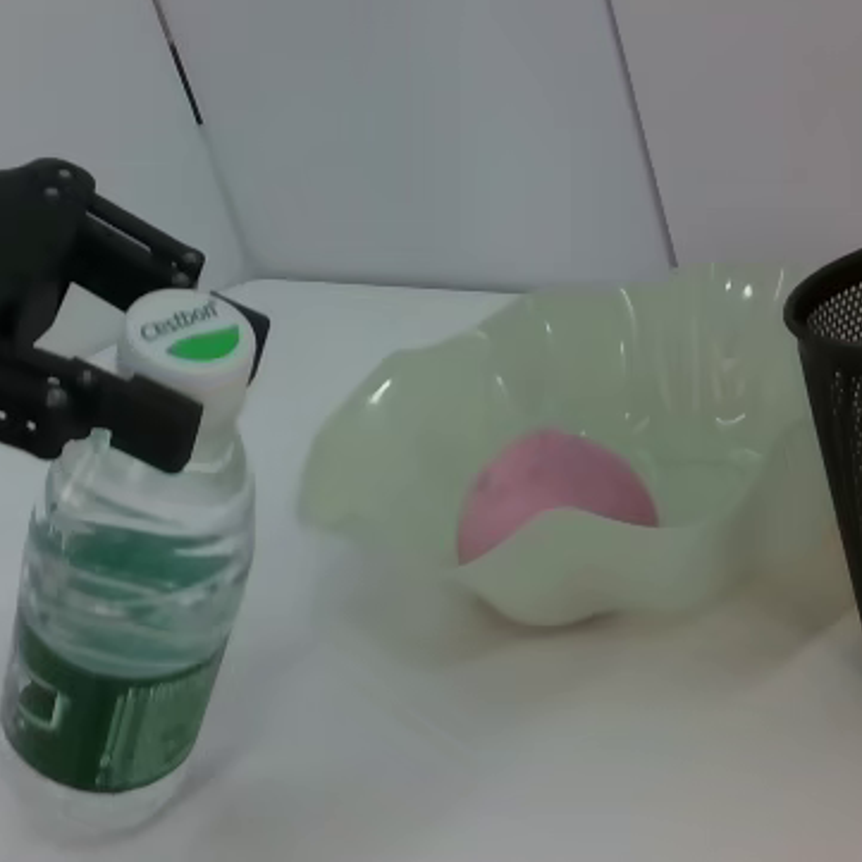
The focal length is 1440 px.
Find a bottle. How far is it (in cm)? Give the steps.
Position in the image: (130, 645)
Endpoints: (78, 792), (203, 291)
Span in pixels = sqrt((203 - 78)^2 + (792 - 291)^2) = 516 px
Real span ≈ 14.3 cm
Depth = focal length * real span / span in pixels = 1440 * 14.3 / 516 = 39.9 cm
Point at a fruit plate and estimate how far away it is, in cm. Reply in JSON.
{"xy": [399, 445], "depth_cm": 55.0}
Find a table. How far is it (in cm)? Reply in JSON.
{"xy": [519, 789], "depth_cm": 39.4}
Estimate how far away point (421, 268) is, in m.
0.88
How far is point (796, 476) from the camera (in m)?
0.42
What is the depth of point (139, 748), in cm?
39.2
